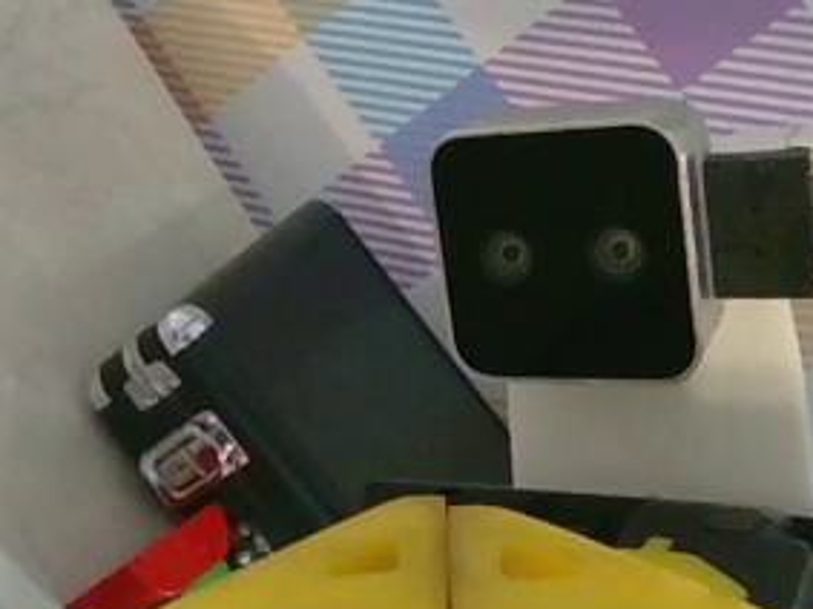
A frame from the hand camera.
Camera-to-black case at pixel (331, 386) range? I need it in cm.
50.3
